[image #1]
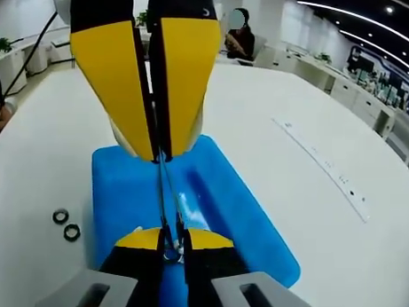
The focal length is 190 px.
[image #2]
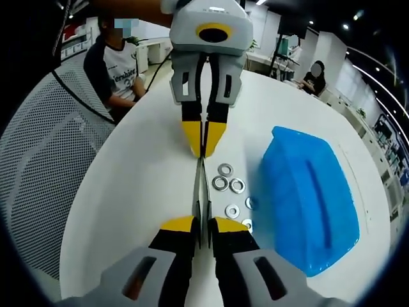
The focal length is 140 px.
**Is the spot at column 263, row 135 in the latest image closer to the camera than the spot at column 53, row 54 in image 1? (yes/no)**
yes

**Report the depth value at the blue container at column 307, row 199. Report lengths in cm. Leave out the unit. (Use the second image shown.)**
14.4

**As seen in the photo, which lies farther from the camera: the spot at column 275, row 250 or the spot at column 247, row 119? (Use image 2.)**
spot at column 247, row 119

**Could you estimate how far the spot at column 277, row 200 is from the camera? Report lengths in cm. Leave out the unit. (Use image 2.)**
12.6

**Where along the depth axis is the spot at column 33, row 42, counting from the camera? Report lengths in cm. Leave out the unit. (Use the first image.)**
198.7

